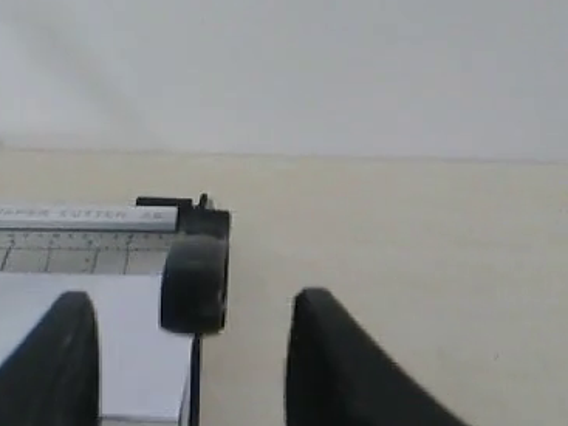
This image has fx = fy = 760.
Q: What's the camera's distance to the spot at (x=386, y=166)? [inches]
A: It's about 25.7 inches away.
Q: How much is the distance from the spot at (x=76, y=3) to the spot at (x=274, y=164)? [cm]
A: Somewhere around 21.0 centimetres.
